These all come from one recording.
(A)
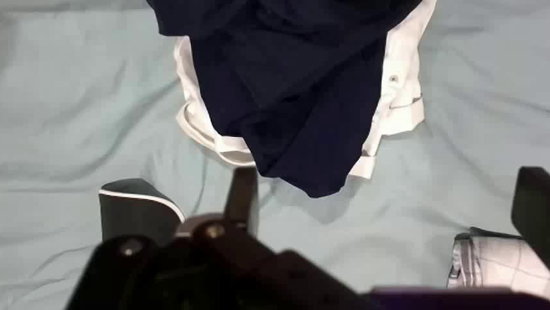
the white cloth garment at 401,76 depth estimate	19.1 inches
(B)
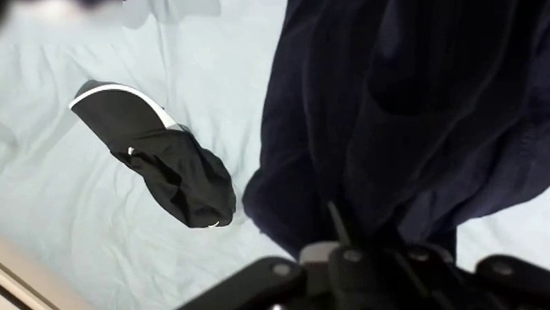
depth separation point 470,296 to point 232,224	28.3 inches
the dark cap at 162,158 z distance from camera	28.2 inches
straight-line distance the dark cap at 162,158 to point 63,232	18.8 inches
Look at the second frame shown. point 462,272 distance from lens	5.0 inches
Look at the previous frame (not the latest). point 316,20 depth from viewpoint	16.4 inches
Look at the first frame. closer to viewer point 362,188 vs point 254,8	Point 254,8
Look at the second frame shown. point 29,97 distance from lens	30.8 inches
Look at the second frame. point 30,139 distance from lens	34.1 inches
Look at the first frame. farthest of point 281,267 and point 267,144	Point 267,144
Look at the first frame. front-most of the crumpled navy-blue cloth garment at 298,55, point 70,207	The crumpled navy-blue cloth garment at 298,55
